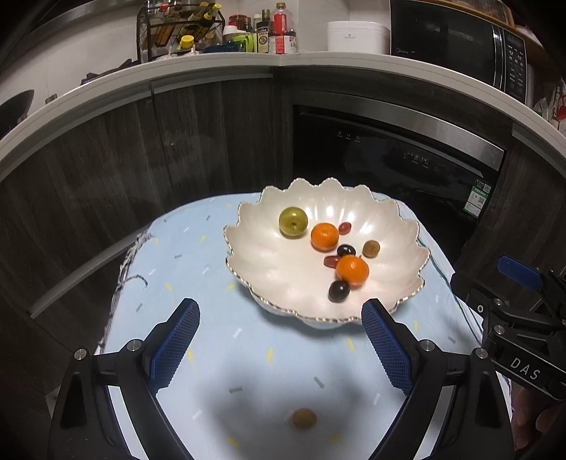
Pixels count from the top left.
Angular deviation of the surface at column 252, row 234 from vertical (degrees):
39 degrees
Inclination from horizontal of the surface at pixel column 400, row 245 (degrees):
58 degrees
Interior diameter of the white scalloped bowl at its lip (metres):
0.272 meters
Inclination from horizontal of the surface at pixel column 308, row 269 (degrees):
1 degree
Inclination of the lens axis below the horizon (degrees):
39 degrees
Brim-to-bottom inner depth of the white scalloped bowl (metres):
0.062 meters
